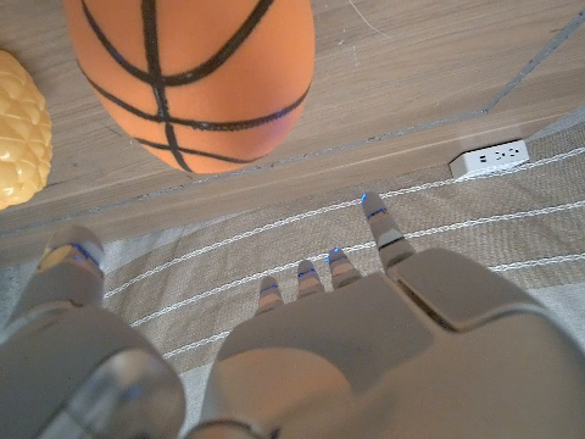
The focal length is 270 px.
Q: How far does point (172, 260) lie from the point of view of this shot? Roughly is fine.
A: about 752 millimetres
Q: Could you estimate how far point (188, 221) is from the camera? Roughly is fine.
A: about 715 millimetres
Q: If I'm looking through this camera, how far away is point (383, 59)? Roughly is fine.
A: about 269 millimetres
